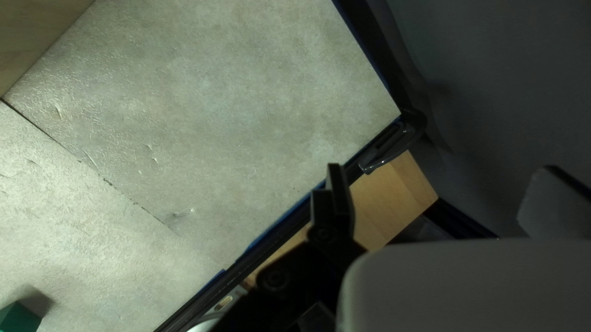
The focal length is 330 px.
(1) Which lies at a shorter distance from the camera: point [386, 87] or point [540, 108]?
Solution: point [540, 108]
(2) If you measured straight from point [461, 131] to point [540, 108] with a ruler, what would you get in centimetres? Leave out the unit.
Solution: 14.7
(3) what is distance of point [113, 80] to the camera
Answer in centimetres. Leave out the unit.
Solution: 31.7
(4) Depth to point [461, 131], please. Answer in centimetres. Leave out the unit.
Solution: 47.3
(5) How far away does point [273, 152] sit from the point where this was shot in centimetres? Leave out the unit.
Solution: 39.1
